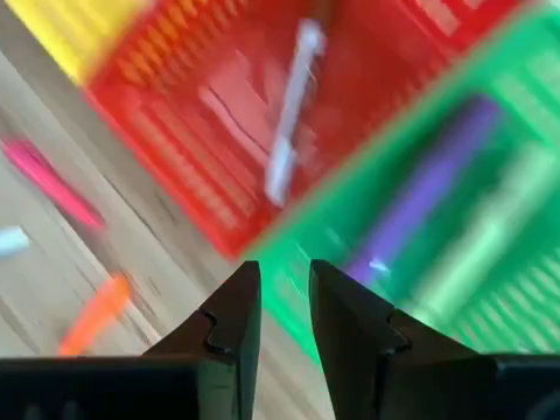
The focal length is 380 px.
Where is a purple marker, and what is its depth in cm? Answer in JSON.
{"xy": [467, 133], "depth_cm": 16.9}
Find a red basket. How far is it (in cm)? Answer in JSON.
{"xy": [189, 82], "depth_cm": 21.4}
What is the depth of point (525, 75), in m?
0.148
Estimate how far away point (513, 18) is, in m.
0.126
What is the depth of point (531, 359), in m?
0.035
